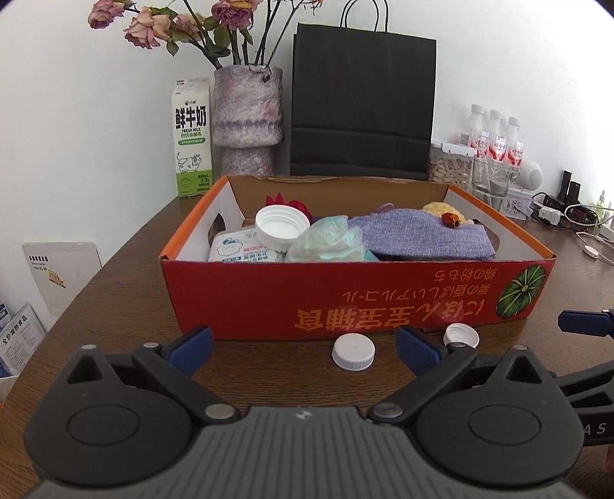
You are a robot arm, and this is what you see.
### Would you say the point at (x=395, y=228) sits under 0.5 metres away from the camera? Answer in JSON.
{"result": true}

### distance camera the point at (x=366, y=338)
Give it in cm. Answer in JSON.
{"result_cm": 19.7}

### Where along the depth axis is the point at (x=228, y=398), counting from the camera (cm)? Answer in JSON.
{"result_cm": 16.0}

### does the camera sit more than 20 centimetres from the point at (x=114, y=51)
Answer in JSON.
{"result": true}

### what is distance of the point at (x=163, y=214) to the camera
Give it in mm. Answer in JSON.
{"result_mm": 436}

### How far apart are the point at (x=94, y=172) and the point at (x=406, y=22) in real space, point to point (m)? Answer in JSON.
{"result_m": 0.826}

